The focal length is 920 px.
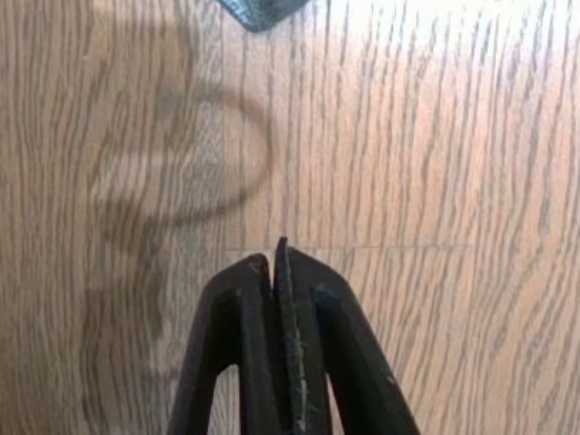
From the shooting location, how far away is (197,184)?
17.97 inches

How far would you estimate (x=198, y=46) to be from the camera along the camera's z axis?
0.437 m

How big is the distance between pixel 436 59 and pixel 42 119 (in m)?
0.188

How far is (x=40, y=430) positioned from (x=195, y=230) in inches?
5.74

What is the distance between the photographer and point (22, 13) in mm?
427

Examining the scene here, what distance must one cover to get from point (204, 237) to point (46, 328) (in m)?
0.098

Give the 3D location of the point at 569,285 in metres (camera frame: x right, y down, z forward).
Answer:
(0.138, 0.034, 0.477)

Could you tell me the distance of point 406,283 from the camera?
477mm

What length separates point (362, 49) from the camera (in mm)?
441

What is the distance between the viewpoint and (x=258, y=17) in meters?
0.425

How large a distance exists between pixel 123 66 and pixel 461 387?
0.789 ft

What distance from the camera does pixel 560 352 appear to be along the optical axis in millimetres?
488

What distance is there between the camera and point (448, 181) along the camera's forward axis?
1.510ft

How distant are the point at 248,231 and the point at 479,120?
4.81 inches

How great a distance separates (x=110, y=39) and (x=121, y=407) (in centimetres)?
19.4

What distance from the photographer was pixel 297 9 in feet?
1.425

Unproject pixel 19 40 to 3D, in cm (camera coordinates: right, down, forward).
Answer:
(-12.8, -8.3, 43.0)

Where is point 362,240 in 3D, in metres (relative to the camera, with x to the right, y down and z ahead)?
(0.034, 0.011, 0.471)
